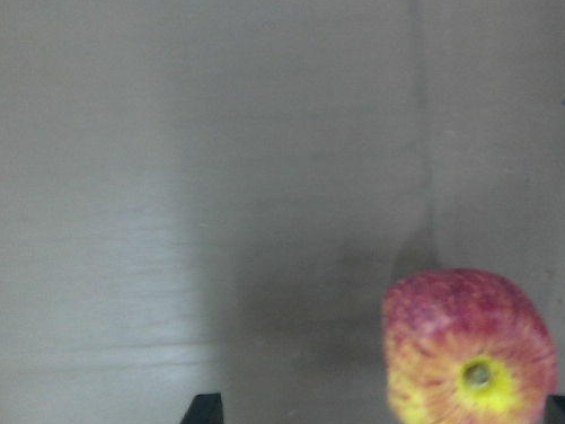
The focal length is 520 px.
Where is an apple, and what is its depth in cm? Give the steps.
Position in the image: (469, 351)
Edge pixels: (386, 362), (554, 349)
Span in the image = √((554 − 386)² + (362 − 349)²) = 169 px
True span ≈ 5.9 cm
Distance = focal length × true span / span in the image = 520 × 5.9 / 169 = 18.2 cm
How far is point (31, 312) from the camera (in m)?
0.25
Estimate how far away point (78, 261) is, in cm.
24.6
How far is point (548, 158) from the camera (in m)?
0.23
